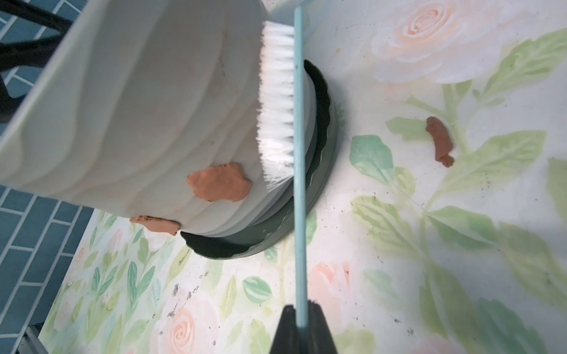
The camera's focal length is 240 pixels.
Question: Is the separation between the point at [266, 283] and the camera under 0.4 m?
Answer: Yes.

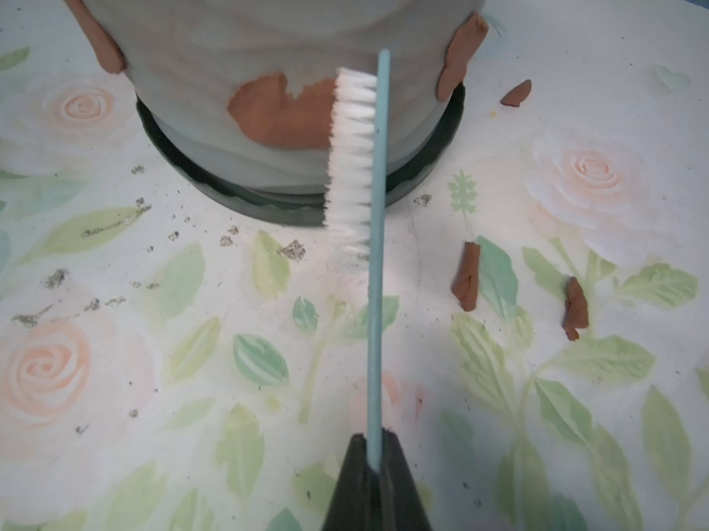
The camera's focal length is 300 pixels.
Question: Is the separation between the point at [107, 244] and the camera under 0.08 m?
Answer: No.

